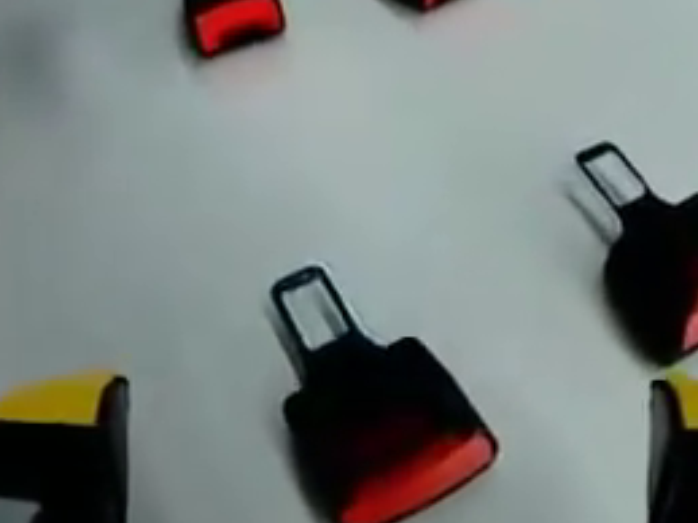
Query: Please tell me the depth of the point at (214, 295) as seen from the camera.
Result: approximately 20.6cm
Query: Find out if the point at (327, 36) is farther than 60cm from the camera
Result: no
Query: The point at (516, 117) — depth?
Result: approximately 23.2cm
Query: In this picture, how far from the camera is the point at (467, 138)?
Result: approximately 23.0cm
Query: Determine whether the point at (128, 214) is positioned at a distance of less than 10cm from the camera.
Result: no
